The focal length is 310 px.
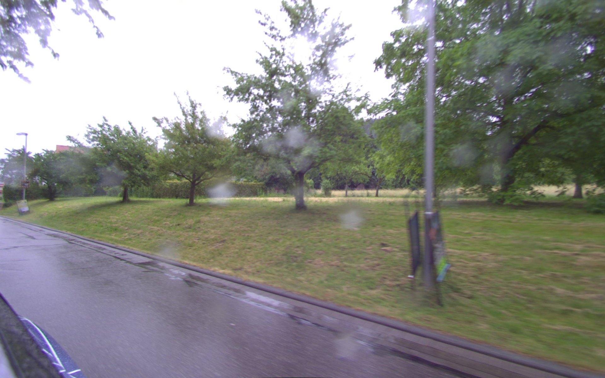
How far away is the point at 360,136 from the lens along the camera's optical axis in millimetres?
11109

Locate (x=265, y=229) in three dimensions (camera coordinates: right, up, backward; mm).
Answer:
(-922, -1148, -9022)

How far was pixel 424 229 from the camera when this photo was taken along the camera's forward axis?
7267 millimetres

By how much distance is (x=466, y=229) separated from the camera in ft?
23.0

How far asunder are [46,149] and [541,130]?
4097 centimetres

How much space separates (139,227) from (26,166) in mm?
25414

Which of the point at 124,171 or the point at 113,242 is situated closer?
the point at 113,242

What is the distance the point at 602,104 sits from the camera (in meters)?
9.68

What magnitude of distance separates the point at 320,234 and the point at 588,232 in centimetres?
522

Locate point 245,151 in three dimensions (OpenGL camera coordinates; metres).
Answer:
(-1.78, 1.23, -10.77)

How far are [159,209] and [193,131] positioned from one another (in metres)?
4.45

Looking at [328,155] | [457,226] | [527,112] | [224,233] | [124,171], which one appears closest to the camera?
[457,226]

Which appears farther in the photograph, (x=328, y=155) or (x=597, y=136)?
(x=597, y=136)

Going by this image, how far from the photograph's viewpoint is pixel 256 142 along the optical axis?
10.2m

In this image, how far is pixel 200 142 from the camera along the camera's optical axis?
51.1 feet

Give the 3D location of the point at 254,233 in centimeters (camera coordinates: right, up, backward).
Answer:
(-124, -124, -889)

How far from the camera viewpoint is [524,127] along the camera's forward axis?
440 inches

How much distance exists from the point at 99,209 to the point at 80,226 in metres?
4.90

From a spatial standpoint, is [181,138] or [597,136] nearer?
[597,136]

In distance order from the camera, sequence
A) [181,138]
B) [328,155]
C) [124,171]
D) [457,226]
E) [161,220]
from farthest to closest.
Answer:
[124,171] → [181,138] → [161,220] → [328,155] → [457,226]

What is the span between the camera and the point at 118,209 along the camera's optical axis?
1751cm

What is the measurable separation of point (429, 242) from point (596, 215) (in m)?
5.10

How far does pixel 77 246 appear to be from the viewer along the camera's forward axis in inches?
384
